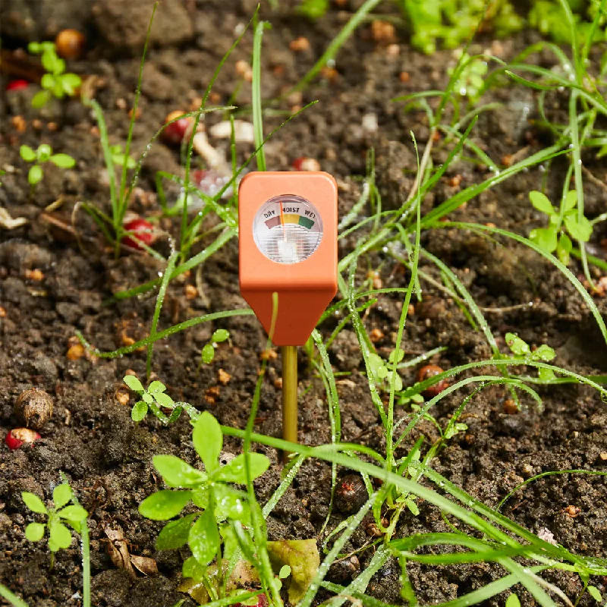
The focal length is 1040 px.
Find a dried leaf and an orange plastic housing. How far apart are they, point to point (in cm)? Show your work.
Dried leaf: at (297, 563), depth ≈ 39.6 cm
Orange plastic housing: at (291, 277), depth ≈ 35.4 cm
Offset in the image plane ≈ 10.8 cm
Depth offset = 39.6 − 35.4 = 4.2 cm
Straight-line distance = √(offset in the image plane² + depth offset²) = √(10.8² + 4.2²) = 11.6 cm
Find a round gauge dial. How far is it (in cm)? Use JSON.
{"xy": [287, 228], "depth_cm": 35.9}
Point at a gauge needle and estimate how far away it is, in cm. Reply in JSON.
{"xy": [282, 221], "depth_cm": 36.0}
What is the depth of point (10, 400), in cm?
44.0
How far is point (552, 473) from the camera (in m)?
0.422
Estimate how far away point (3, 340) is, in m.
0.465
